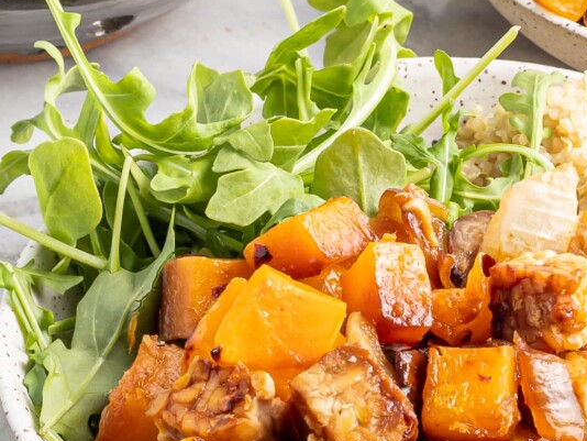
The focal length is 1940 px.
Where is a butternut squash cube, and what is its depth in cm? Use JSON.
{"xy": [134, 407], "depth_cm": 40.3}
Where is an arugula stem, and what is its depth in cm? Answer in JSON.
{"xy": [119, 216], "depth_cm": 43.0}
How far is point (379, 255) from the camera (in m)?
0.403
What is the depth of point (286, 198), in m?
0.424
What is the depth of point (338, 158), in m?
0.435
